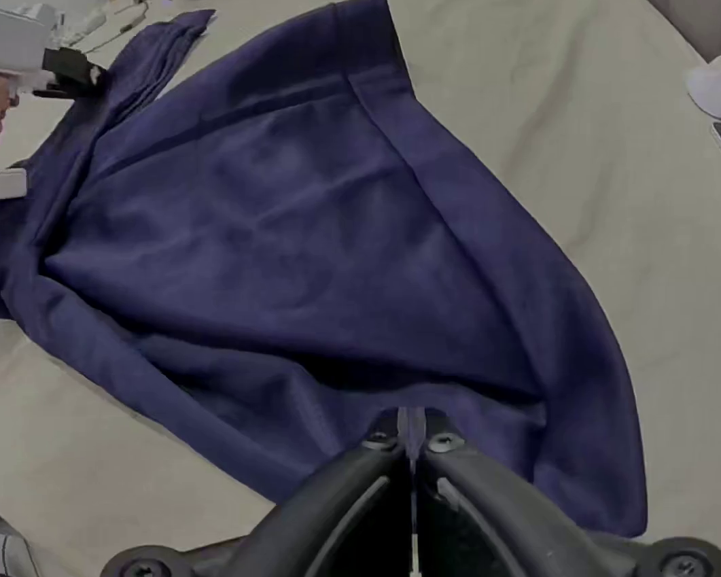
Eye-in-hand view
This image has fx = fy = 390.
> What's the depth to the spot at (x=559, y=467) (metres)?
0.14
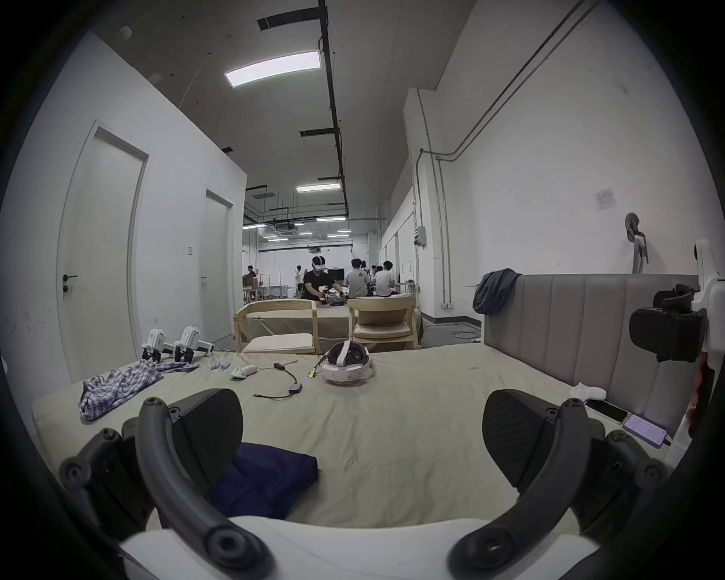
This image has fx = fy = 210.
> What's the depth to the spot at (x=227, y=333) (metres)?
3.16
